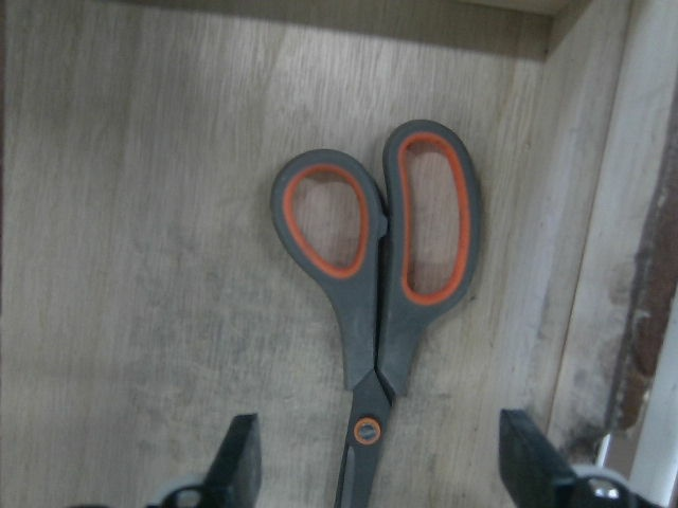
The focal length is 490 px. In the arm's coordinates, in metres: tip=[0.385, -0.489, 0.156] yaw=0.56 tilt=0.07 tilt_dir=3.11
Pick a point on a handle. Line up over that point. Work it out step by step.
Handle: at (408, 311)
Where the gripper would land: (377, 397)
Gap right in the picture ≈ 0.012 m
Gap up in the picture ≈ 0.035 m
Picture right, in the arm's axes = (cos(yaw), sin(yaw)) = (cos(0.56), sin(0.56)) = (0.847, 0.531)
Picture up, in the arm's axes = (-sin(yaw), cos(yaw)) = (-0.531, 0.847)
Move = gap right × picture right + gap up × picture up = 0.012 × (0.847, 0.531) + 0.035 × (-0.531, 0.847) = (-0.008, 0.036) m
New position = tip + move = (0.385, -0.489) + (-0.008, 0.036) = (0.377, -0.453) m
Length of the move = √((-0.008)² + 0.036²) = 0.037 m
Already lined up (within 0.02 m)? 0.037 ≥ 0.02, so no
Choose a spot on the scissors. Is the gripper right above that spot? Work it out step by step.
Scissors: at (382, 312)
Where the gripper would land: (377, 397)
Gap right in the picture ≈ 0.002 m
Gap up in the picture ≈ 0.034 m
Picture right, in the arm's axes = (cos(yaw), sin(yaw)) = (cos(0.56), sin(0.56)) = (0.847, 0.531)
Picture up, in the arm's axes = (-sin(yaw), cos(yaw)) = (-0.531, 0.847)
Move = gap right × picture right + gap up × picture up = 0.002 × (0.847, 0.531) + 0.034 × (-0.531, 0.847) = (-0.016, 0.030) m
New position = tip + move = (0.385, -0.489) + (-0.016, 0.030) = (0.369, -0.459) m
Length of the move = √((-0.016)² + 0.030²) = 0.034 m
Lined up (within 0.02 m)? 0.034 ≥ 0.02, so no
